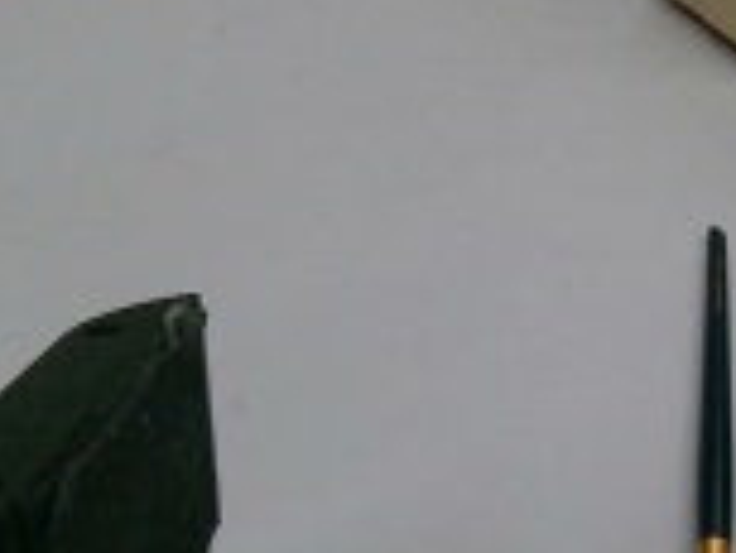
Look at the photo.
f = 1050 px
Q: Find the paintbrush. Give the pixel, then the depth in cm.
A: (714,488), 22.3 centimetres
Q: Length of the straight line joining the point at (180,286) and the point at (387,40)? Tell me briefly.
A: ~13.5 centimetres
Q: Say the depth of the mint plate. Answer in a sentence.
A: The camera can't see the mint plate from here.
